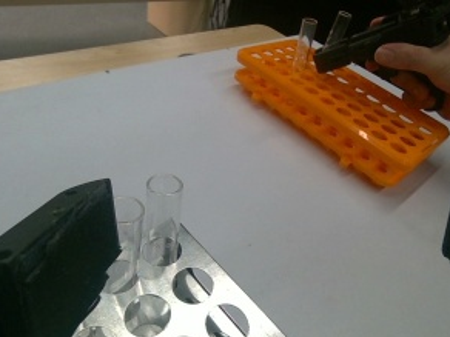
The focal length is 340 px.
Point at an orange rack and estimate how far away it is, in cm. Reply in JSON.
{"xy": [382, 136], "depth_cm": 33.9}
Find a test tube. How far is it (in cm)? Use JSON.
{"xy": [159, 250], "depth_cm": 15.7}
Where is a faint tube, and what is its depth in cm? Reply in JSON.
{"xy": [308, 23], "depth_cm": 33.3}
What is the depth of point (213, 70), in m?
0.465
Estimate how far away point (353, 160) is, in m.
0.347
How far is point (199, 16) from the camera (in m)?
1.757
